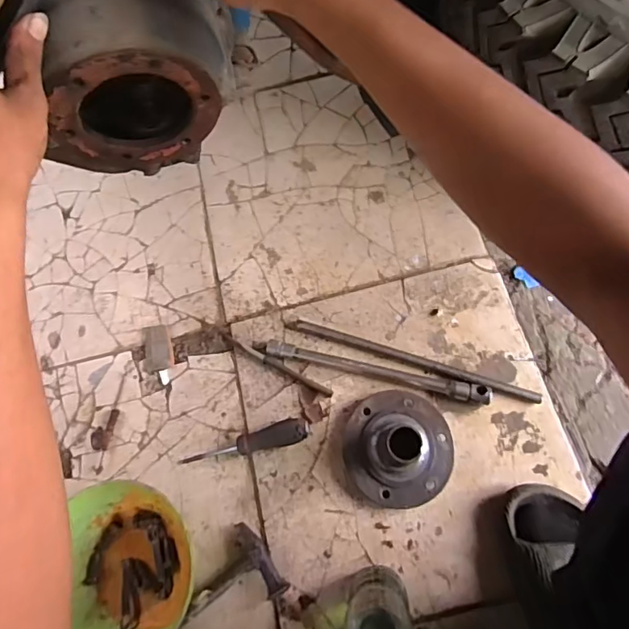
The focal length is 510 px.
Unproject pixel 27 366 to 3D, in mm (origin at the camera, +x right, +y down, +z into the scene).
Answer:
(-158, 27, 281)

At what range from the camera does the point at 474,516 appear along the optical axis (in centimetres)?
63.4

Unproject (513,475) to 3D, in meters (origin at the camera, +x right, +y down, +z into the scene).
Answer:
(0.238, 0.188, 0.642)

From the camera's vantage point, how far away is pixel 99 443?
70.2cm

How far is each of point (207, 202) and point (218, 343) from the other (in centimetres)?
22.5

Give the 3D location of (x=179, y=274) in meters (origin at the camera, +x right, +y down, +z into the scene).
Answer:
(-0.204, -0.063, 0.755)

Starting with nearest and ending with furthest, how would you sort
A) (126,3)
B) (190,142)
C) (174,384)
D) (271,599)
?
1. (126,3)
2. (190,142)
3. (271,599)
4. (174,384)

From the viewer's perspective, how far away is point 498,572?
0.612m

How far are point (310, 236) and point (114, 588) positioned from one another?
0.510 m

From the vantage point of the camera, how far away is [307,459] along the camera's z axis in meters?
0.672

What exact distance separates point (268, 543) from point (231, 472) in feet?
0.310

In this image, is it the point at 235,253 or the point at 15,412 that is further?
the point at 235,253

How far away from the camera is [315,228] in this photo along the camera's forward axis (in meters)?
0.754

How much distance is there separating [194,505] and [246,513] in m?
0.068

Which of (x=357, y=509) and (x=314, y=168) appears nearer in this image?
(x=357, y=509)

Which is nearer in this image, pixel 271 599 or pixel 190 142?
pixel 190 142

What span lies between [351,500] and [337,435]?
0.076 meters

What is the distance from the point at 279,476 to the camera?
2.200 feet

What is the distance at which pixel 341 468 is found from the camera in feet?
2.167

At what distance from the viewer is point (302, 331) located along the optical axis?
705 mm

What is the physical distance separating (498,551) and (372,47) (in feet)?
1.850

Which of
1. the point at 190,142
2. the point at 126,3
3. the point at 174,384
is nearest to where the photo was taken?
the point at 126,3

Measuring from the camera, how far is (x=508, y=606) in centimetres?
60.5
